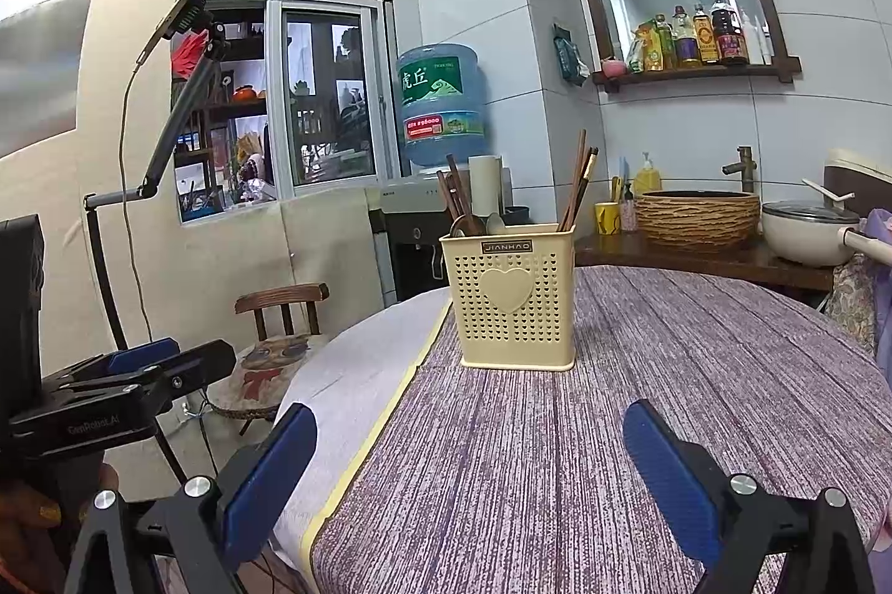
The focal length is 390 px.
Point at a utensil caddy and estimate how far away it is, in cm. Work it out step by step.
Pixel: (511, 281)
Endpoints: (452, 297), (573, 297)
Apparent span = 573 - 452 = 121 px
True span: about 13.1 cm
Depth = focal length * true span / apparent span = 390 * 13.1 / 121 = 42.2 cm
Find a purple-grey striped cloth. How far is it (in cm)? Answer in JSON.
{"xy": [497, 546], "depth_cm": 20.3}
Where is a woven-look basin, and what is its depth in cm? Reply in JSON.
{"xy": [695, 219], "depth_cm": 79.9}
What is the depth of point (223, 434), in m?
0.802
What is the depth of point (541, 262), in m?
0.379
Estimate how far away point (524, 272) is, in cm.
38.8
